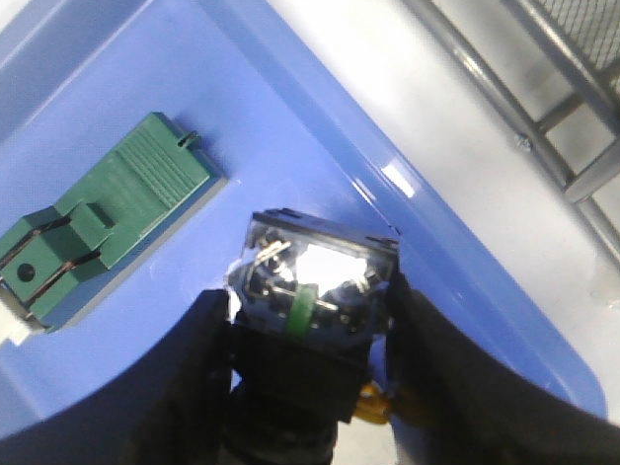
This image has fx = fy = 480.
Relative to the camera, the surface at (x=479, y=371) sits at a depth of 8.0 cm.
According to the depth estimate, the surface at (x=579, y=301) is 24.1 cm from the camera.
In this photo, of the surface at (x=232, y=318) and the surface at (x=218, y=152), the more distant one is the surface at (x=218, y=152).
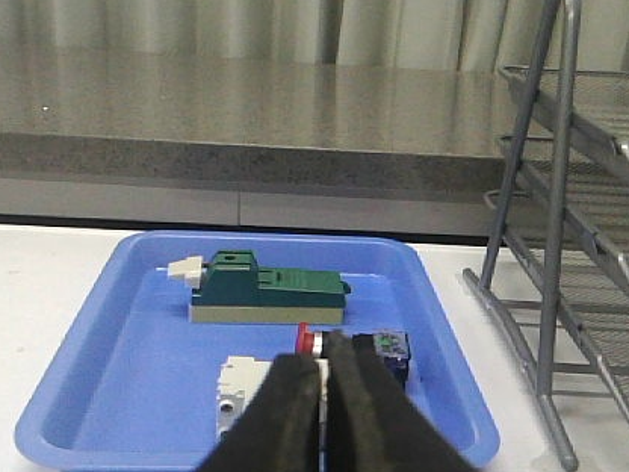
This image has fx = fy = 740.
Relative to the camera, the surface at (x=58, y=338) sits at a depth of 54.9 cm.
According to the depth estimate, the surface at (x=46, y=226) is 76.2 cm from the camera.
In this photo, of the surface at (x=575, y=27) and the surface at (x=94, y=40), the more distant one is the surface at (x=94, y=40).
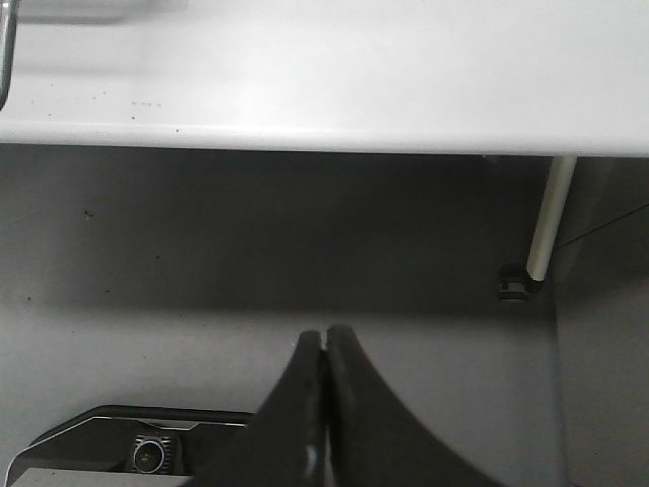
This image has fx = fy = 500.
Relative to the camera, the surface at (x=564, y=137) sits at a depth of 35.1 cm.
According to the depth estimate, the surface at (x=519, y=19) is 37.3 cm from the camera.
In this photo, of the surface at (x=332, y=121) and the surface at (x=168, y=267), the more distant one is the surface at (x=168, y=267).
